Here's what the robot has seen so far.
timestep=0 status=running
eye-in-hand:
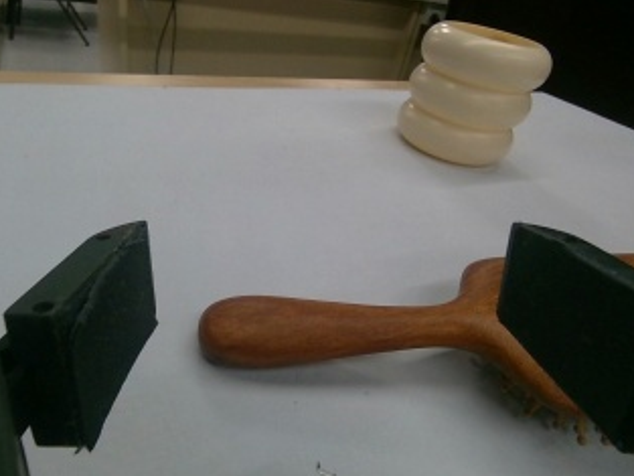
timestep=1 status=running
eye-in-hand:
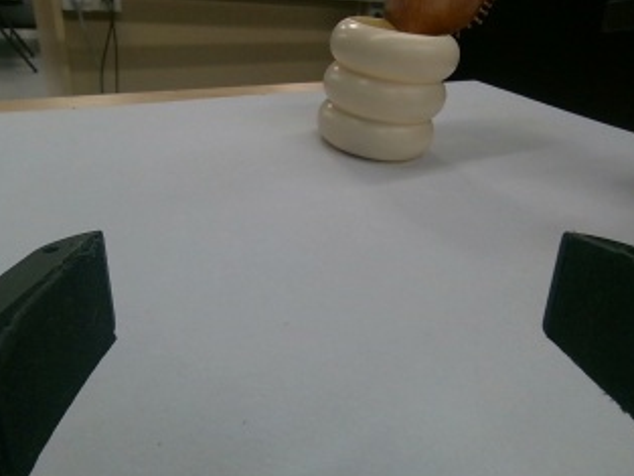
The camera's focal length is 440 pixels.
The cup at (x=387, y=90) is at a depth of 35 centimetres.
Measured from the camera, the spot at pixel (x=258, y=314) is 21 centimetres away.
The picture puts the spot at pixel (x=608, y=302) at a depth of 9 centimetres.
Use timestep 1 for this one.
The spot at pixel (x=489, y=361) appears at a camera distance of 21 centimetres.
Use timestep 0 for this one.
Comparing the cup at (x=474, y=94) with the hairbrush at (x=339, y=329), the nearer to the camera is the hairbrush.
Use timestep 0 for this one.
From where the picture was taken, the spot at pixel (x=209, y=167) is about 30 centimetres away.
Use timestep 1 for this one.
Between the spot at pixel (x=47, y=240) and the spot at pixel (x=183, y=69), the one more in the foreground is the spot at pixel (x=47, y=240).
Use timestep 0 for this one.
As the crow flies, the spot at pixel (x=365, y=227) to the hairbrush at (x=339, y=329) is 12 centimetres.
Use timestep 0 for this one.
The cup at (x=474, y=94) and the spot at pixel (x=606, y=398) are 33 centimetres apart.
